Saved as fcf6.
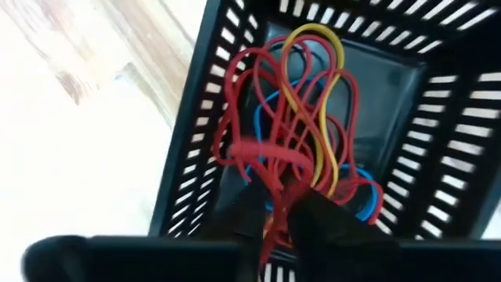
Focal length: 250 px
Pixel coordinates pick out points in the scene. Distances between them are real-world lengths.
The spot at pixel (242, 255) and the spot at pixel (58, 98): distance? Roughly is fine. ~163 mm
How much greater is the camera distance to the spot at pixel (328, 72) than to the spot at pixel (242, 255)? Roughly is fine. ~83 mm
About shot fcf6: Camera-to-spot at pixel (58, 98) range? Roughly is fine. ~150 mm
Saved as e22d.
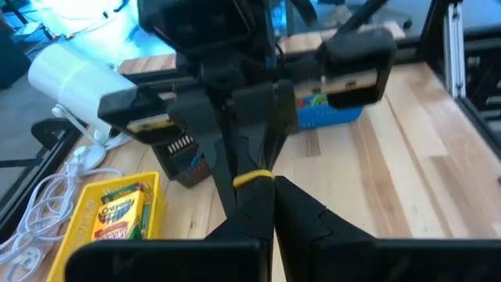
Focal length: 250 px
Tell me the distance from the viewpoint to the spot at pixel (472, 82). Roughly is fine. ~519 mm
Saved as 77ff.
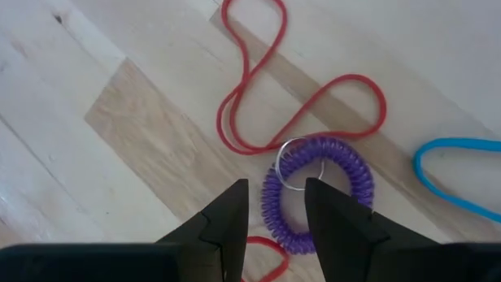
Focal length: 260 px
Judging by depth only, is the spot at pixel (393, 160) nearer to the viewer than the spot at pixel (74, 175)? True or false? true
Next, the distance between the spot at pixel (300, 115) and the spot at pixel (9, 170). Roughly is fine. ~192 mm
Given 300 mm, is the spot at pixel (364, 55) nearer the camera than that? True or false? true
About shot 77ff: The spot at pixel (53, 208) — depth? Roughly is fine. ~169 mm
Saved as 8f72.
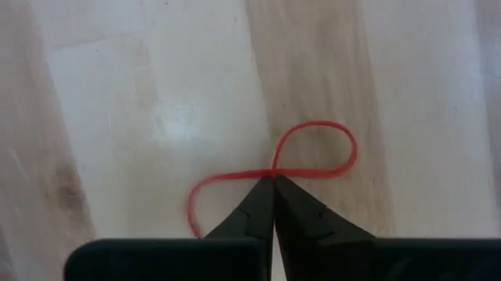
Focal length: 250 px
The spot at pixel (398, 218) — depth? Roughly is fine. ~117 mm
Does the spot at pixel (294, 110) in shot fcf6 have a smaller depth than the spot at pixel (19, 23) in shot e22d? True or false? true
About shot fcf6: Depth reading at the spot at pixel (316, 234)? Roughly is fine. ~68 mm
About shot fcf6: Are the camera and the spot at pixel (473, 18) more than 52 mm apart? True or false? true
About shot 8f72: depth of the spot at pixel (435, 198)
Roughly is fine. ~117 mm
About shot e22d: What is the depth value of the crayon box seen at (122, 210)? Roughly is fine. ~336 mm
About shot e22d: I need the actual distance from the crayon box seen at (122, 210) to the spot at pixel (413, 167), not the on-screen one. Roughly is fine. ~404 mm
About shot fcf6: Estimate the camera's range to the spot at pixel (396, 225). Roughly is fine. ~119 mm
